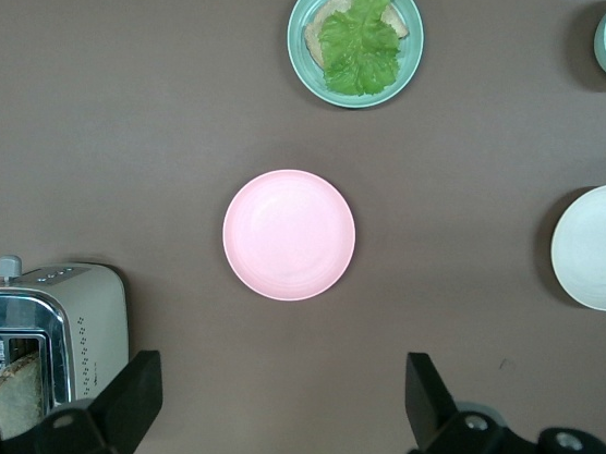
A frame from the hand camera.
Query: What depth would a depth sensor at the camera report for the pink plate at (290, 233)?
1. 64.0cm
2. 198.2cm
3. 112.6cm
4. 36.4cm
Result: 1
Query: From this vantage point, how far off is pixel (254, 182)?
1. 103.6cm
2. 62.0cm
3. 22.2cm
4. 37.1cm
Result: 2
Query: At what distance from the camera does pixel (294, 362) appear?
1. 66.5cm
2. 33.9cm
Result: 1
